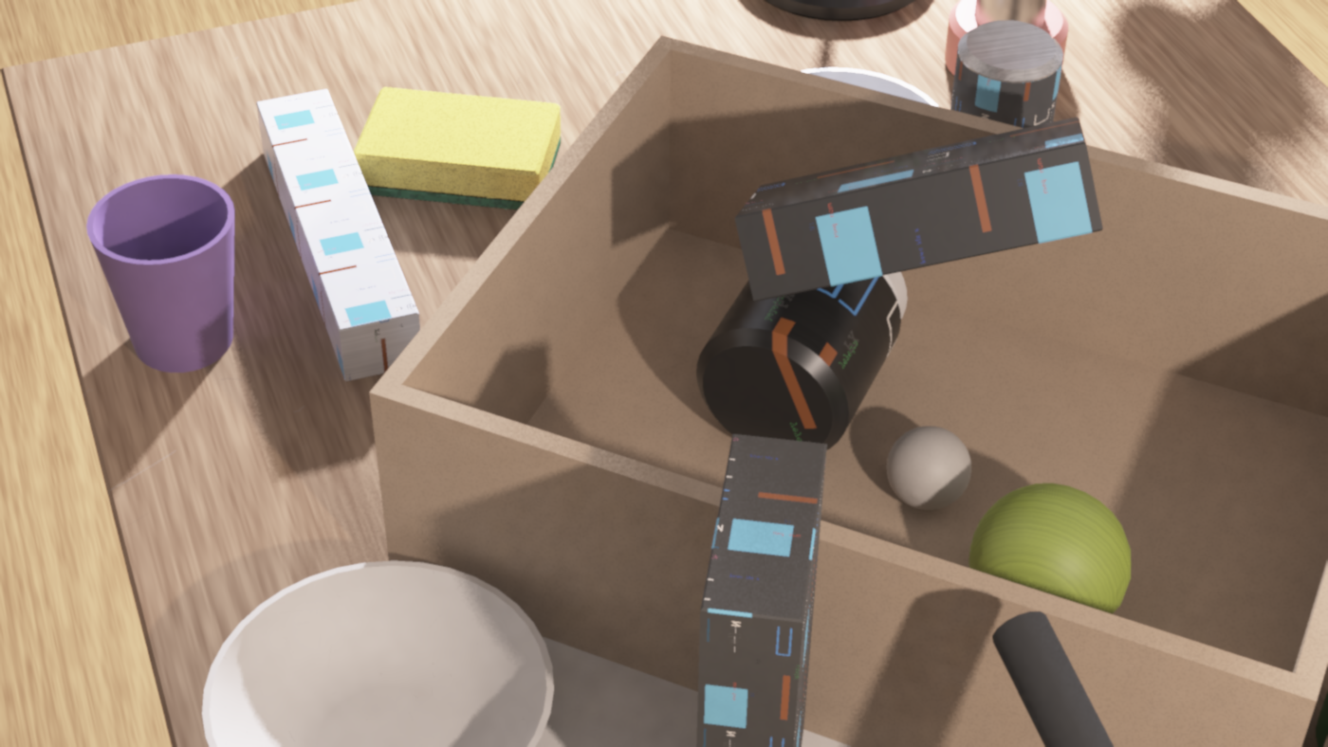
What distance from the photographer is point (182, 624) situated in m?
0.97

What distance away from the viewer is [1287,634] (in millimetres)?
969

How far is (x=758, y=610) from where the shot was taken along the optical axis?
75.1 cm

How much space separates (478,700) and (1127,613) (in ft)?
0.97

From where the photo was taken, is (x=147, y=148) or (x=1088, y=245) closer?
(x=1088, y=245)

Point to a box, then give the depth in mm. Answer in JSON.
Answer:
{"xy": [338, 233], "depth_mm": 1125}

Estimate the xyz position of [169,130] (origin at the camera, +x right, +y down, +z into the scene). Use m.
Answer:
(-0.288, -0.142, 1.252)

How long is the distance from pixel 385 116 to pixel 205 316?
197mm

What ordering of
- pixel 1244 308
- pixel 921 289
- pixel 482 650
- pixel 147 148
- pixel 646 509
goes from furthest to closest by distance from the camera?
pixel 147 148 → pixel 921 289 → pixel 1244 308 → pixel 482 650 → pixel 646 509

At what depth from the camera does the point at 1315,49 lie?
2.45 metres

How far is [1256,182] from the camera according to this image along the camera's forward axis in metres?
1.22

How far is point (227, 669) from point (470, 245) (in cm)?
33.9

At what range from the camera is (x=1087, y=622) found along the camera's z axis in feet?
2.69

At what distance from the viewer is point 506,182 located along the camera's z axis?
1186 mm

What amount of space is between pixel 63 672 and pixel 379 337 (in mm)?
810

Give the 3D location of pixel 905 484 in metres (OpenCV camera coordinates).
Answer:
(0.113, 0.052, 1.004)

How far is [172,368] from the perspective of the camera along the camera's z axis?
109.4 centimetres

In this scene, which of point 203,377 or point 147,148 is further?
point 147,148
